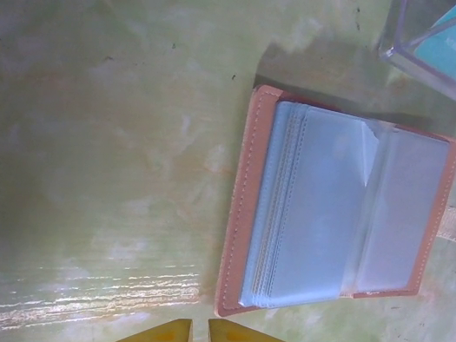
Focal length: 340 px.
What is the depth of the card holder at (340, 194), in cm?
16.8
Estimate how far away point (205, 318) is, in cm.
16.3
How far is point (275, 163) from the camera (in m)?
0.15
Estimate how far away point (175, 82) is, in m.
0.13
